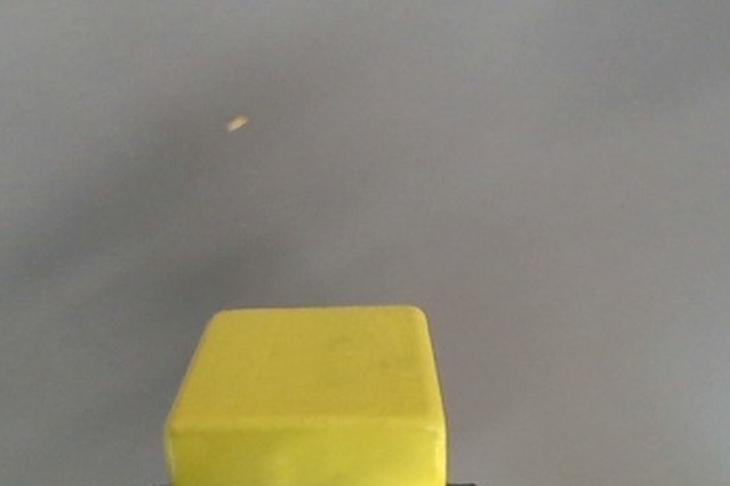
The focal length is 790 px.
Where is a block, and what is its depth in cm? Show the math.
Pixel: (305, 470)
Edges: (171, 476), (447, 471)
Size in pixels = √((447 − 171)² + (476 − 471)²) = 276 px
True size ≈ 4.8 cm
Distance = focal length × true size / size in pixels = 790 × 4.8 / 276 = 13.7 cm
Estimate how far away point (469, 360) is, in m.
0.394
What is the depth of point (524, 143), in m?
0.351
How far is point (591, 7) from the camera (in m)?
0.329
